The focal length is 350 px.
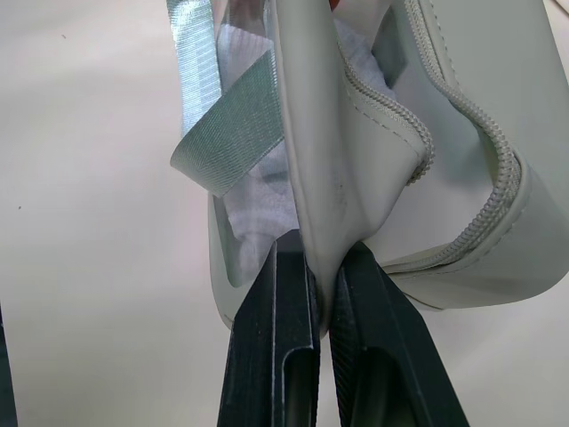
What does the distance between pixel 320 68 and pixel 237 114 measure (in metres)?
0.034

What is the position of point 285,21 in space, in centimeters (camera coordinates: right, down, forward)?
(0.1, -3.7, 6.8)

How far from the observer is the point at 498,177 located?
3.18 inches

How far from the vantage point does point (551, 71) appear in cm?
9.4

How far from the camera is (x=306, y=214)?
2.64 inches

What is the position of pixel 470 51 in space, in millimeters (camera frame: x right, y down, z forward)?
(52, -44, 95)

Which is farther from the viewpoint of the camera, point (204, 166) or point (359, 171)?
point (204, 166)

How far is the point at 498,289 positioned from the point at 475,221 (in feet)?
0.099

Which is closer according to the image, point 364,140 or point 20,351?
point 364,140

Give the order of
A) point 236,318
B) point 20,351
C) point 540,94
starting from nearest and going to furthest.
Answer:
1. point 236,318
2. point 540,94
3. point 20,351

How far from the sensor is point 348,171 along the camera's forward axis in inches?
3.01

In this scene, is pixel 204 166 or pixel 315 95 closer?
pixel 315 95

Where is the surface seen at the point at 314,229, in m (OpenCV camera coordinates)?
(0.006, 0.003, 0.067)

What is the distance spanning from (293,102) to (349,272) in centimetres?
3.4

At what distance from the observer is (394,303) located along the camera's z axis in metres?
0.063

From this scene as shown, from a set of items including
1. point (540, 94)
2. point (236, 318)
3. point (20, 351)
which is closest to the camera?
point (236, 318)

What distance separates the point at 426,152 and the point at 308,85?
36 millimetres

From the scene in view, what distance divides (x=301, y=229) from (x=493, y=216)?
45 mm

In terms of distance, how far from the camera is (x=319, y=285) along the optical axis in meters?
0.069

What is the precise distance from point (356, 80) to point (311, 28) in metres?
0.021

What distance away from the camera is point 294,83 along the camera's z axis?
2.66 inches

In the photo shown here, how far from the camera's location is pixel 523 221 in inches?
3.13

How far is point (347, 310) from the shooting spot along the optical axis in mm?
63
